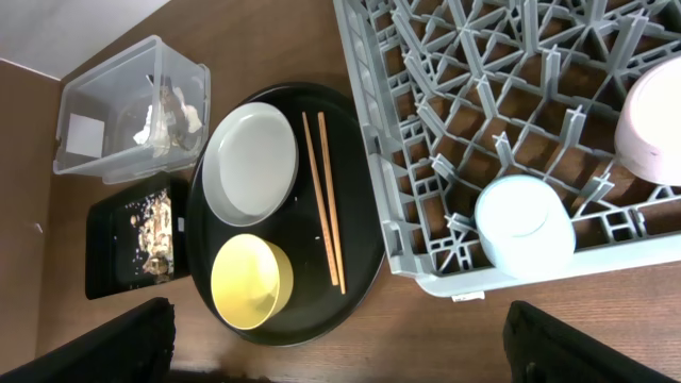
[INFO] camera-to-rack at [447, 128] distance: 0.382m.
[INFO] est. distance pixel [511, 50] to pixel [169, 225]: 0.572m.
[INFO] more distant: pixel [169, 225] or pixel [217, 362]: Pixel [169, 225].
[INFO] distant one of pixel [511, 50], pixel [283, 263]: Pixel [283, 263].
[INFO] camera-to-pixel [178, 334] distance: 0.563m.
